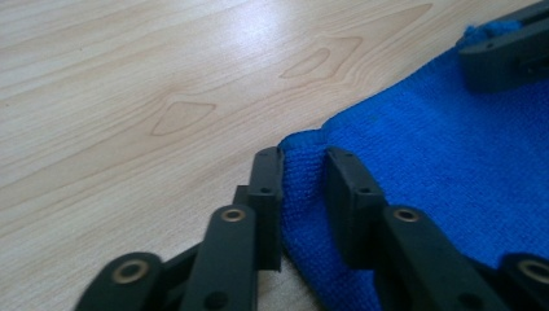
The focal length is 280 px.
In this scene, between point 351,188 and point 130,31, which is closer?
point 351,188

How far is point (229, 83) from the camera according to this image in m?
0.141

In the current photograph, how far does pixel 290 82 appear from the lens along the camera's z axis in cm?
14.5

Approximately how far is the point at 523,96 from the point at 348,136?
0.285ft

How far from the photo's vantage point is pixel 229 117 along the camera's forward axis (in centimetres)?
13.0

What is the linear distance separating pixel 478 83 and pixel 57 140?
0.605ft

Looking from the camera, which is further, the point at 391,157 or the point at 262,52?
the point at 262,52

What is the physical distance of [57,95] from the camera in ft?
0.421

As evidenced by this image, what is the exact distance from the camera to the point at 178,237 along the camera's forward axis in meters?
0.101

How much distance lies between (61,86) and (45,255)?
3.13 inches

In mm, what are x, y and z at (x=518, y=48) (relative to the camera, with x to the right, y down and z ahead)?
(98, -43, 112)

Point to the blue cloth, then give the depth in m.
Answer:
(439, 156), 0.111 m

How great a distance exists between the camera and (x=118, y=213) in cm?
10.4

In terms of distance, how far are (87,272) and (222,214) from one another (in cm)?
6.1

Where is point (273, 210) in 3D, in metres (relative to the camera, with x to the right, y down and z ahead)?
(0.000, 0.014, 0.071)

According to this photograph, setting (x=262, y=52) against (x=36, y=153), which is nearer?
(x=36, y=153)

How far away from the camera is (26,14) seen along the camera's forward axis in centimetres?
15.3

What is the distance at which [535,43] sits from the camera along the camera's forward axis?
11.0 centimetres
